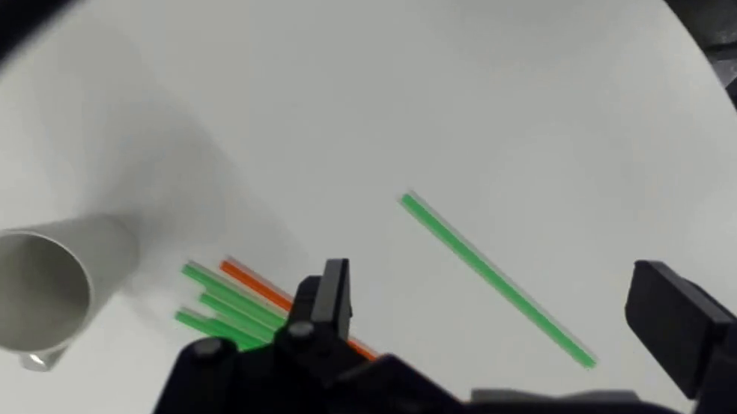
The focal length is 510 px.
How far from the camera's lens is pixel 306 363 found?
0.342 feet

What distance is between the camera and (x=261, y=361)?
0.115 m

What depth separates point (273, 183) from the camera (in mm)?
441

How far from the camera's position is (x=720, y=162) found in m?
0.448

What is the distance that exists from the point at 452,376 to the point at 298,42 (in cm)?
33.1

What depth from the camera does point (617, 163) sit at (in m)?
0.446

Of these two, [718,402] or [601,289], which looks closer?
[718,402]

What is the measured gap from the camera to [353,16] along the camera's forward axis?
417 millimetres

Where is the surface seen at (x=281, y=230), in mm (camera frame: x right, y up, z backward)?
(-76, -20, -449)

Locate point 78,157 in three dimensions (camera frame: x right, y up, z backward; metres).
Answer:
(-0.239, 0.041, -0.432)

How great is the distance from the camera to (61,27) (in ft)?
1.355

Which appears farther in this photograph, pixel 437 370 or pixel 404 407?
pixel 437 370

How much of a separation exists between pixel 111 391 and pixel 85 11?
0.327m

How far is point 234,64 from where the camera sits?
42.1 centimetres

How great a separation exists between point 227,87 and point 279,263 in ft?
0.509

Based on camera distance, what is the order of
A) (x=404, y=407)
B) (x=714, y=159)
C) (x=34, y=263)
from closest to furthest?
(x=404, y=407), (x=34, y=263), (x=714, y=159)

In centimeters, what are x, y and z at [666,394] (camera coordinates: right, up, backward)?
(29.2, -18.4, -49.0)

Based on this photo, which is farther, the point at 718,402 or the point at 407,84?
the point at 407,84

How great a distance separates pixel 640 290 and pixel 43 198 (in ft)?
1.492

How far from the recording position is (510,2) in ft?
1.372

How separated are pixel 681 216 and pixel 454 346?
0.239m

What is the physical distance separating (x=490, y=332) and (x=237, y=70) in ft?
1.052

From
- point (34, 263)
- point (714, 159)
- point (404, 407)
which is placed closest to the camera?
point (404, 407)
